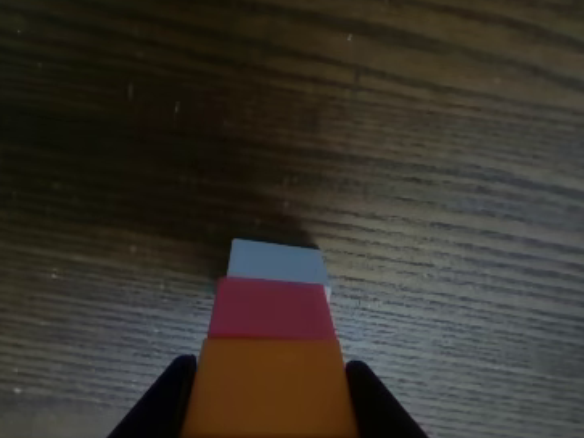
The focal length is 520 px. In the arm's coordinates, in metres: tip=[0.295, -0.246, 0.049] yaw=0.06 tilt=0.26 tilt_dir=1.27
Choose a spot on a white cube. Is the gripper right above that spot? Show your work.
White cube: at (277, 260)
Spot straight below the gripper: (264, 392)
Offset right in the picture ≈ 0.005 m
Offset up in the picture ≈ 0.010 m
Picture right, in the arm's axes = (cos(yaw), sin(yaw)) = (cos(0.06), sin(0.06)) = (0.998, 0.060)
Picture up, in the arm's axes = (-sin(yaw), cos(yaw)) = (-0.060, 0.998)
Move = offset right × picture right + offset up × picture up = 0.005 × (0.998, 0.060) + 0.010 × (-0.060, 0.998) = (0.004, 0.010) m
Goal = tip + move = (0.295, -0.246) + (0.004, 0.010) = (0.299, -0.236) m
Length of the move = √(0.004² + 0.010²) = 0.011 m
Lined up (within 0.02 m)? 0.011 < 0.02, so yes
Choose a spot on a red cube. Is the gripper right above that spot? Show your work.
Red cube: at (272, 308)
Spot straight below the gripper: (264, 392)
Offset right in the picture ≈ 0.003 m
Offset up in the picture ≈ 0.010 m
Picture right, in the arm's axes = (cos(yaw), sin(yaw)) = (cos(0.06), sin(0.06)) = (0.998, 0.060)
Picture up, in the arm's axes = (-sin(yaw), cos(yaw)) = (-0.060, 0.998)
Move = offset right × picture right + offset up × picture up = 0.003 × (0.998, 0.060) + 0.010 × (-0.060, 0.998) = (0.002, 0.010) m
Goal = tip + move = (0.295, -0.246) + (0.002, 0.010) = (0.297, -0.236) m
Length of the move = √(0.002² + 0.010²) = 0.010 m
Lined up (within 0.02 m)? 0.010 < 0.02, so yes
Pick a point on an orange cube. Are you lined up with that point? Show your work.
Orange cube: at (267, 409)
Spot straight below the gripper: (264, 392)
Offset right in the picture ≈ 0.000 m
Offset up in the picture ≈ 0.009 m (measured in the arm's xy plane; from this camera angle, the point appears below the landing spot)
Picture right, in the arm's axes = (cos(yaw), sin(yaw)) = (cos(0.06), sin(0.06)) = (0.998, 0.060)
Picture up, in the arm's axes = (-sin(yaw), cos(yaw)) = (-0.060, 0.998)
Move = offset right × picture right + offset up × picture up = 0.000 × (0.998, 0.060) + 0.009 × (-0.060, 0.998) = (-0.001, 0.009) m
Goal = tip + move = (0.295, -0.246) + (-0.001, 0.009) = (0.294, -0.237) m
Length of the move = √((-0.001)² + 0.009²) = 0.009 m
Lined up (within 0.02 m)? 0.009 < 0.02, so yes
